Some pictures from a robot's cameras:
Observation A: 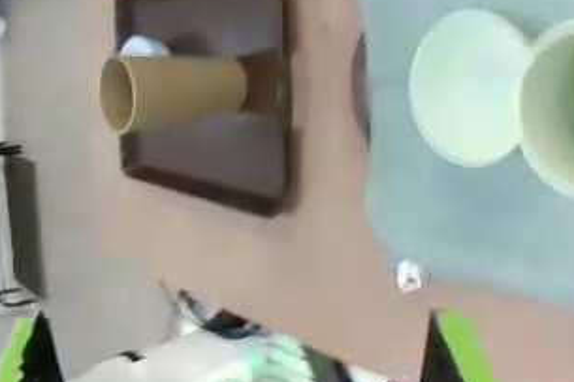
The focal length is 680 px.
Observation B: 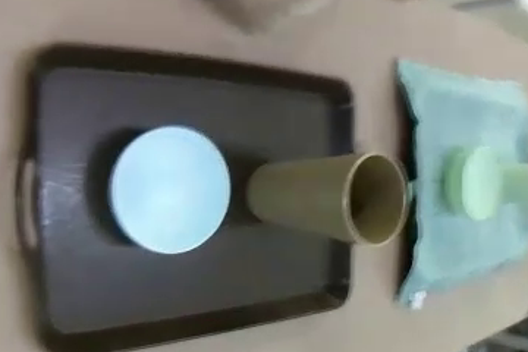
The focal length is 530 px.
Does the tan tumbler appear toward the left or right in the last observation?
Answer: Right.
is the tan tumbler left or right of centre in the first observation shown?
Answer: Left.
